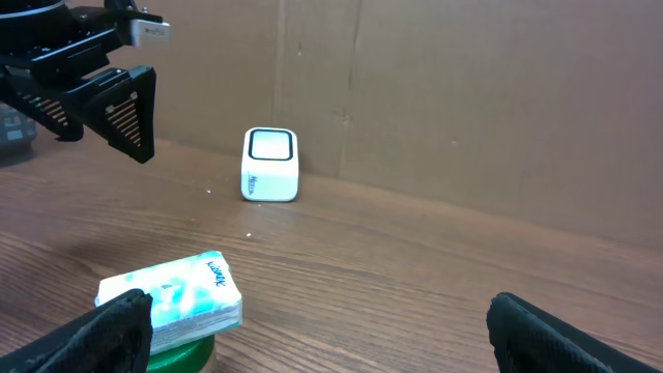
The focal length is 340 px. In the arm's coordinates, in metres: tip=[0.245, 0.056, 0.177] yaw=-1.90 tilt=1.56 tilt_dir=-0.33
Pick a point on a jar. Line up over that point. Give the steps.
Jar: at (190, 357)
Going straight down, the gripper lands: below the picture
Gap right in the picture ≈ -0.066 m
Gap up in the picture ≈ 0.058 m
Picture right, in the arm's axes = (cos(yaw), sin(yaw)) = (cos(-1.90), sin(-1.90)) = (-0.323, -0.946)
Picture up, in the arm's axes = (-sin(yaw), cos(yaw)) = (0.946, -0.323)
Move = gap right × picture right + gap up × picture up = -0.066 × (-0.323, -0.946) + 0.058 × (0.946, -0.323) = (0.076, 0.044) m
New position = tip + move = (0.245, 0.056) + (0.076, 0.044) = (0.321, 0.100) m
Distance to move = √(0.076² + 0.044²) = 0.088 m
Lined up before moving (within 0.02 m)? 0.088 ≥ 0.02, so no
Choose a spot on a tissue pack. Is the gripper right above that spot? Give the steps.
Tissue pack: at (190, 284)
Going straight down, the gripper lands: below the picture
Gap right in the picture ≈ -0.077 m
Gap up in the picture ≈ 0.090 m
Picture right, in the arm's axes = (cos(yaw), sin(yaw)) = (cos(-1.90), sin(-1.90)) = (-0.323, -0.946)
Picture up, in the arm's axes = (-sin(yaw), cos(yaw)) = (0.946, -0.323)
Move = gap right × picture right + gap up × picture up = -0.077 × (-0.323, -0.946) + 0.090 × (0.946, -0.323) = (0.110, 0.044) m
New position = tip + move = (0.245, 0.056) + (0.110, 0.044) = (0.355, 0.100) m
Distance to move = √(0.110² + 0.044²) = 0.118 m
Lined up (within 0.02 m)? 0.118 ≥ 0.02, so no
